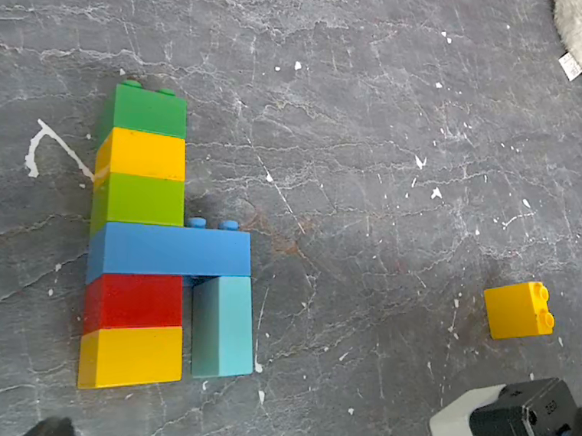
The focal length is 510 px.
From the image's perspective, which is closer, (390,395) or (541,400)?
(541,400)

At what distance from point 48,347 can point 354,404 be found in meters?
0.155

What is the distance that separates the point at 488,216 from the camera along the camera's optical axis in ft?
1.281

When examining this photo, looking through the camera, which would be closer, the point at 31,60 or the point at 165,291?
the point at 165,291

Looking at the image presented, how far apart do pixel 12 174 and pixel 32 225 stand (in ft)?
0.072

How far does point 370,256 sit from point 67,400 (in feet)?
0.575

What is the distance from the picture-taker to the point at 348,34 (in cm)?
35.4

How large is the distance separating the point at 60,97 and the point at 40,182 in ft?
0.129

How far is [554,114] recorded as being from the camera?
486mm

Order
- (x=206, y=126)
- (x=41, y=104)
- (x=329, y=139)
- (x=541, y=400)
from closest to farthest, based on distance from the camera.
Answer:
(x=541, y=400), (x=41, y=104), (x=206, y=126), (x=329, y=139)

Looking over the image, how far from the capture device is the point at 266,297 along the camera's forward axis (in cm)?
27.4

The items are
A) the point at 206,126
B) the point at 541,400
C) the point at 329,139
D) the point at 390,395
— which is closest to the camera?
the point at 541,400

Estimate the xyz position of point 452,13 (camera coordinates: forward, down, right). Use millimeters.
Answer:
(436, -173, 146)

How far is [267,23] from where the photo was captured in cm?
31.7

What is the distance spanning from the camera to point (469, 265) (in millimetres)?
364

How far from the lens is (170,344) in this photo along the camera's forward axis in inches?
8.35

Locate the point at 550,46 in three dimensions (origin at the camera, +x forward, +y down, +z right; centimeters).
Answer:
(52.2, -17.5, 28.2)

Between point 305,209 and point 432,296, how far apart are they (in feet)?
0.347

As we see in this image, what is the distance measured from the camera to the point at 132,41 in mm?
266

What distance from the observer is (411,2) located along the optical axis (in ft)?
1.330

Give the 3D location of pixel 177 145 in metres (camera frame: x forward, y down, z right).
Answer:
(0.232, -0.031, -0.050)

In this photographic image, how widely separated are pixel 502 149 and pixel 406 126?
0.113 metres
